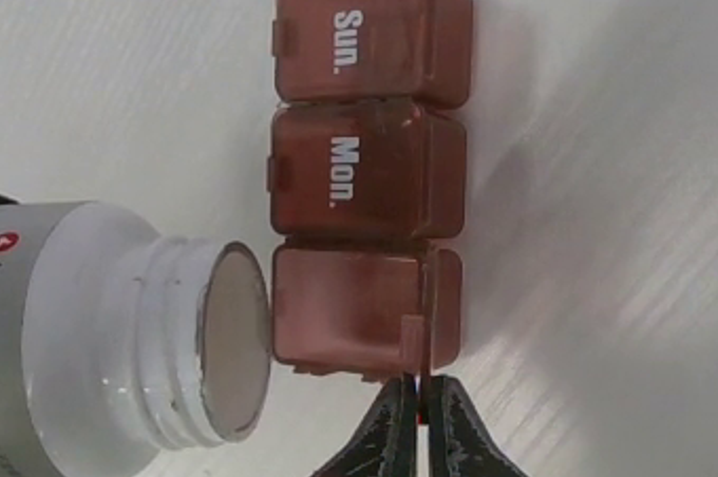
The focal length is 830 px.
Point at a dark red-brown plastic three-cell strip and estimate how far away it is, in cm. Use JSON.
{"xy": [370, 32], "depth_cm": 16.7}
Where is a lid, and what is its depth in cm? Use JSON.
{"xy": [233, 328], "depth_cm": 14.3}
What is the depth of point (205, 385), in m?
0.131
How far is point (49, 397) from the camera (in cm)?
12.6
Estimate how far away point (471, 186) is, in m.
0.185
